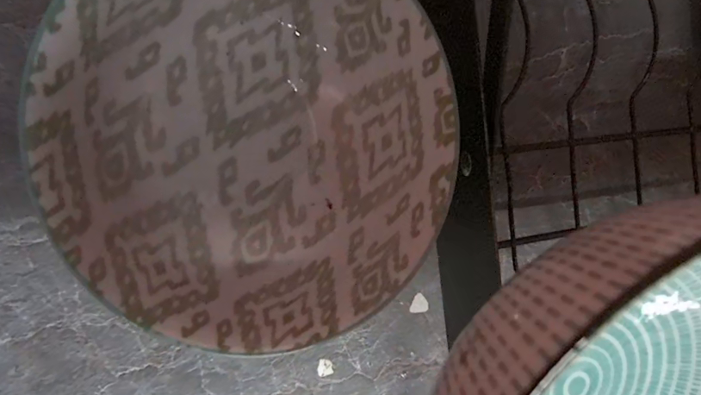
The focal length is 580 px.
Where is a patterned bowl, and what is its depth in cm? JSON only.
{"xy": [243, 122], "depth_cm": 20.7}
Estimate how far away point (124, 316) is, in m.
0.159
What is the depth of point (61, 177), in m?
0.157
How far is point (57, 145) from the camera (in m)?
0.156
